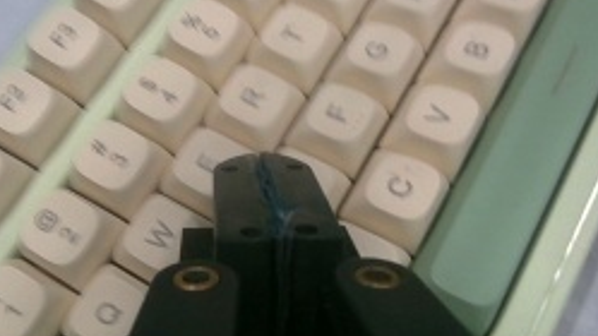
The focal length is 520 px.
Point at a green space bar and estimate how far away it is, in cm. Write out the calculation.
Pixel: (469, 260)
Edge pixels: (499, 104), (576, 142)
Size in pixels = sqrt((576 - 499)^2 + (142 - 104)^2) = 86 px
Actual size ≈ 1.7 cm
Distance = focal length * actual size / size in pixels = 520 * 1.7 / 86 = 10.3 cm
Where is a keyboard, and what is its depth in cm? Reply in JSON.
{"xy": [447, 70], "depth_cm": 11.4}
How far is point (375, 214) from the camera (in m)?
0.105
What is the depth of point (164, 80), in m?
0.117
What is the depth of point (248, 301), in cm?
8.3
